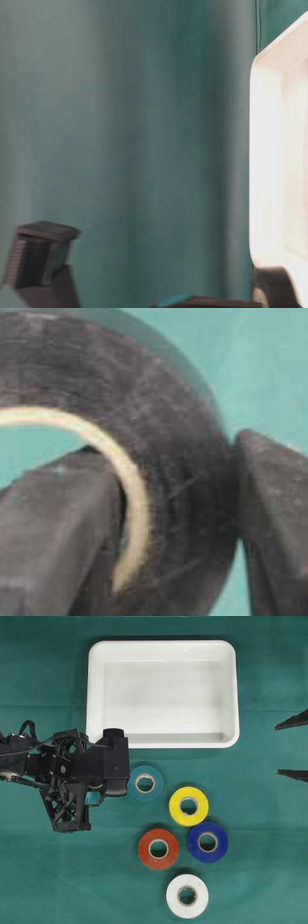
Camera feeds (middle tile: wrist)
**Question:** Camera-to-pixel (27,415) range?
**Answer:** 14.0 centimeters

**Question:** Say the depth of pixel (211,519).
**Answer:** 14.7 centimeters

**Question:** Pixel (25,505) and pixel (27,415): distance?
**Answer:** 2.7 centimeters

**Question:** For the log: distance between pixel (211,519) and pixel (157,507)?
**Answer:** 0.9 centimeters

**Question:** pixel (157,507) further than 10 centimeters from cam
**Answer:** yes

**Question:** Checking: how far is pixel (137,425) from my camera right now?
**Answer:** 14.1 centimeters

